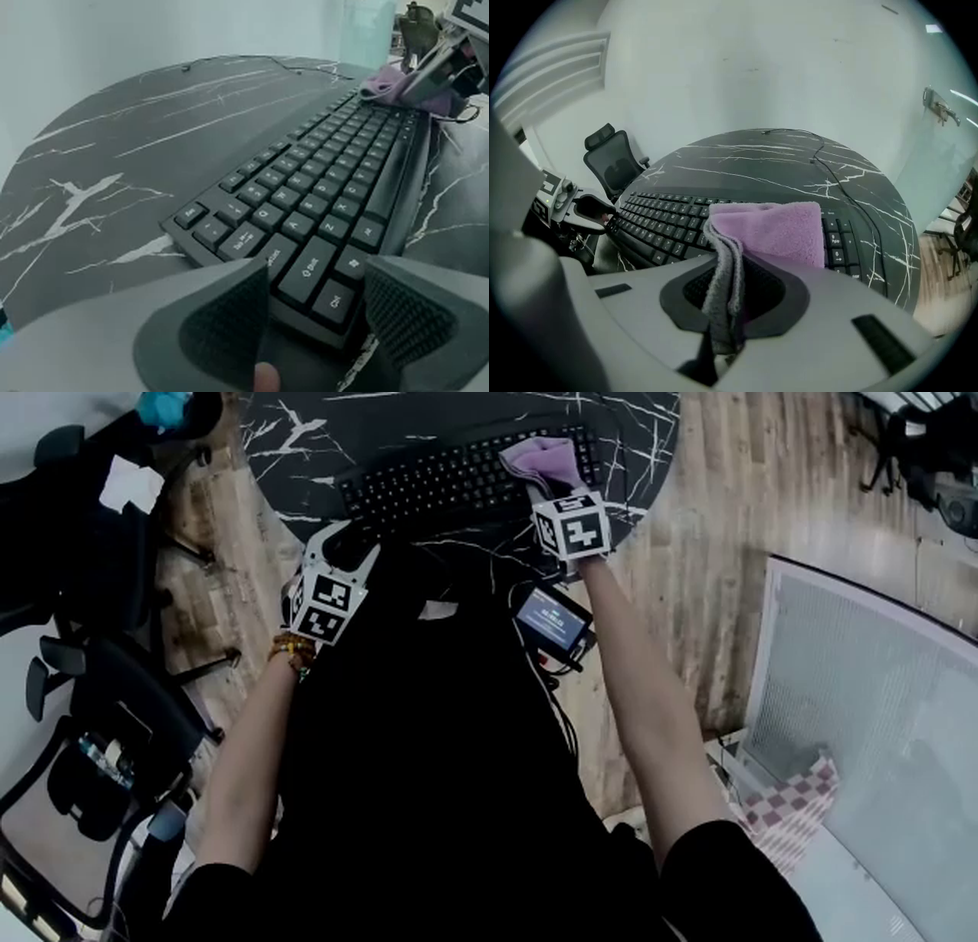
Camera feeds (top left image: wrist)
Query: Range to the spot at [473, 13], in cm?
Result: 10.0 cm
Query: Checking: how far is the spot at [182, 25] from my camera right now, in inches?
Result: 20.9 in
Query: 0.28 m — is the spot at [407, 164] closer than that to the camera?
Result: Yes
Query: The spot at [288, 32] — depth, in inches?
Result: 28.9 in
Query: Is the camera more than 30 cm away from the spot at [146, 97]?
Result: Yes
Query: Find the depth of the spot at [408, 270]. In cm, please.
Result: 8.2 cm
